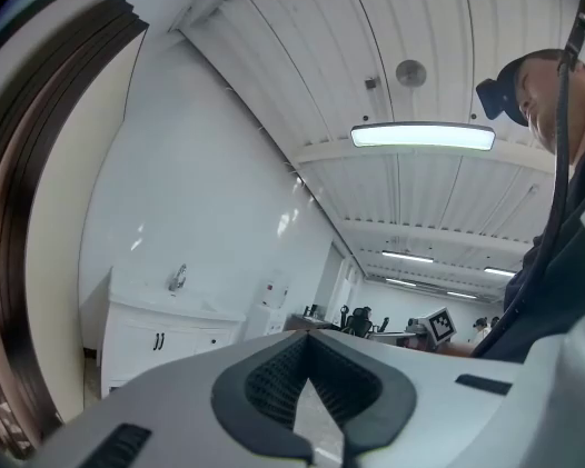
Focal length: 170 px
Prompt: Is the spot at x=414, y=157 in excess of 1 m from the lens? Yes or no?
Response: Yes.

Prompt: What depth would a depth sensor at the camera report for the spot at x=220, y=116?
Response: Around 1.52 m.

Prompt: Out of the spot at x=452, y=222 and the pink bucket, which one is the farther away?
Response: Not in view.

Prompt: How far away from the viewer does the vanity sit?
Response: Around 0.81 m.

